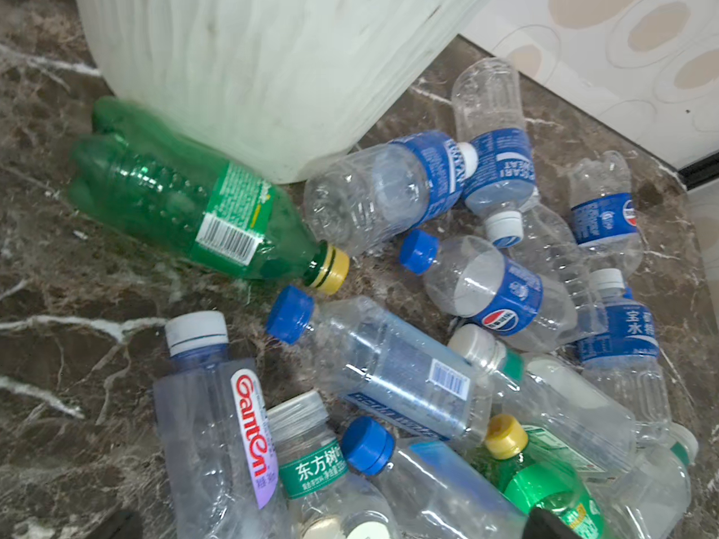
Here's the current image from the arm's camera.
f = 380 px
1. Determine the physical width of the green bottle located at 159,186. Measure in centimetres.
5.5 centimeters
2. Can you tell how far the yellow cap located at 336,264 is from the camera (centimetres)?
24.9 centimeters
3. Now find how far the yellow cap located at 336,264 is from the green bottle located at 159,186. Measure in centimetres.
11.1 centimeters
